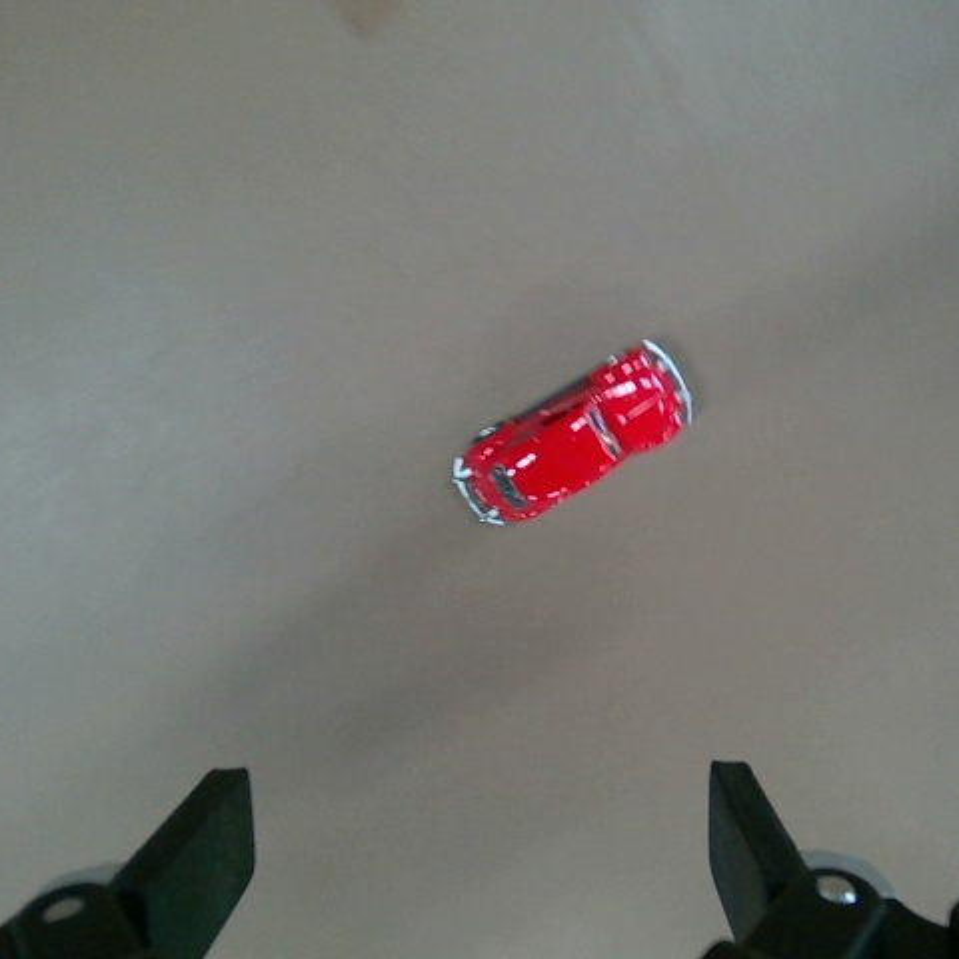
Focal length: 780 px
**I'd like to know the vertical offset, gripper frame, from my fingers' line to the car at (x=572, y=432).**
Up: 0.071 meters

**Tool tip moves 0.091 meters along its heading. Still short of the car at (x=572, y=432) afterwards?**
Yes

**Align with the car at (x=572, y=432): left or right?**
Right

